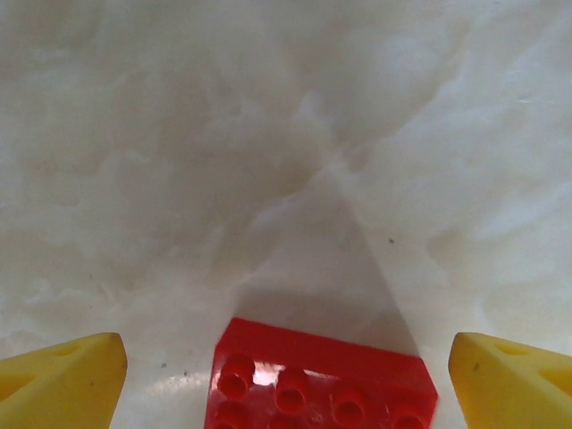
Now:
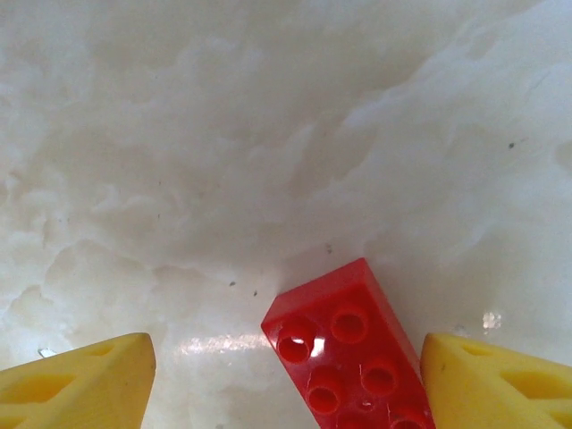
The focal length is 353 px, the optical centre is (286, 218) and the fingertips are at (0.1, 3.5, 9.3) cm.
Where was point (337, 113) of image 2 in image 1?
[244, 218]
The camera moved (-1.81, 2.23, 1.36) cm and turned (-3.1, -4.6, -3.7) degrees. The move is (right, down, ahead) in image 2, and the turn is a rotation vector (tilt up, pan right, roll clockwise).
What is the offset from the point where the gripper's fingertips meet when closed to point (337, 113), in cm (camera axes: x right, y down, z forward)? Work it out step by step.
In image 1: (244, 218)
Lens distortion: small
Without the rotation = (244, 218) rotated by (3.1, 4.6, 3.7) degrees = (273, 197)
Disparity in y = 197 - 113 = 84 px
Pixels from centre = 197 - 218 = -21 px
Depth = (focal length · move down - pixels from centre · move ahead) / disparity = (353 · 2.23 - (-21) · 1.36) / 84 = (787.19 - (-28.56)) / 84 = 815.75 / 84 = 9.7 cm
Right of the camera = (x - centre x) · depth / focal length = (337 - 286) · 9.7 / 353 = 1.4 cm
Down from the camera = (y - centre y) · depth / focal length = (113 - 218) · 9.7 / 353 = -2.9 cm
Offset = (right, down, depth) - fingertips = (1.4, -2.9, 9.7) - (0.1, 3.5, 9.3) = (1.3, -6.4, 0.4) cm
Between the fingers? no
